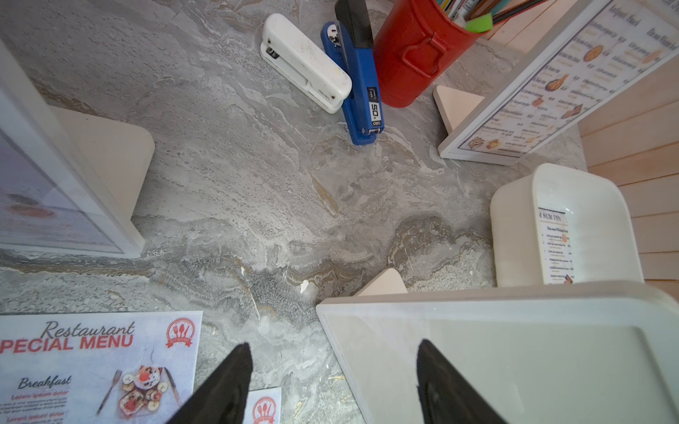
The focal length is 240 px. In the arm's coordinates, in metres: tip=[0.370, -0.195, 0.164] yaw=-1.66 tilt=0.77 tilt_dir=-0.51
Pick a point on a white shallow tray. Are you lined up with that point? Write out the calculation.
White shallow tray: pixel (514, 227)
Where the gripper would land, going straight down: (277, 306)
Error right in the picture ≈ 0.290 m
Error up in the picture ≈ 0.080 m
Picture right, in the arm's axes = (cos(yaw), sin(yaw)) = (cos(-1.66), sin(-1.66)) = (-0.089, -0.996)
Picture up, in the arm's axes = (-sin(yaw), cos(yaw)) = (0.996, -0.089)
Move = error right × picture right + error up × picture up = 0.290 × (-0.089, -0.996) + 0.080 × (0.996, -0.089) = (0.054, -0.296) m
New position = tip + move = (0.370, -0.195) + (0.054, -0.296) = (0.424, -0.491) m
Length of the move = √(0.054² + (-0.296)²) = 0.301 m
Lined up (within 0.02 m)? 0.301 ≥ 0.02, so no
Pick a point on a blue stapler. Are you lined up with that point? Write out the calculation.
Blue stapler: pixel (361, 92)
Where the gripper would land, going straight down: (277, 306)
Error right in the picture ≈ 0.074 m
Error up in the picture ≈ 0.207 m
Picture right, in the arm's axes = (cos(yaw), sin(yaw)) = (cos(-1.66), sin(-1.66)) = (-0.089, -0.996)
Picture up, in the arm's axes = (-sin(yaw), cos(yaw)) = (0.996, -0.089)
Move = error right × picture right + error up × picture up = 0.074 × (-0.089, -0.996) + 0.207 × (0.996, -0.089) = (0.200, -0.092) m
New position = tip + move = (0.370, -0.195) + (0.200, -0.092) = (0.570, -0.287) m
Length of the move = √(0.200² + (-0.092)²) = 0.220 m
Lined up (within 0.02 m)? 0.220 ≥ 0.02, so no
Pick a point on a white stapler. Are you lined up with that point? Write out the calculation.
White stapler: pixel (305, 63)
Where the gripper would land, going straight down: (277, 306)
Error right in the picture ≈ 0.012 m
Error up in the picture ≈ 0.224 m
Picture right, in the arm's axes = (cos(yaw), sin(yaw)) = (cos(-1.66), sin(-1.66)) = (-0.089, -0.996)
Picture up, in the arm's axes = (-sin(yaw), cos(yaw)) = (0.996, -0.089)
Move = error right × picture right + error up × picture up = 0.012 × (-0.089, -0.996) + 0.224 × (0.996, -0.089) = (0.222, -0.032) m
New position = tip + move = (0.370, -0.195) + (0.222, -0.032) = (0.592, -0.227) m
Length of the move = √(0.222² + (-0.032)²) = 0.224 m
Lined up (within 0.02 m)? 0.224 ≥ 0.02, so no
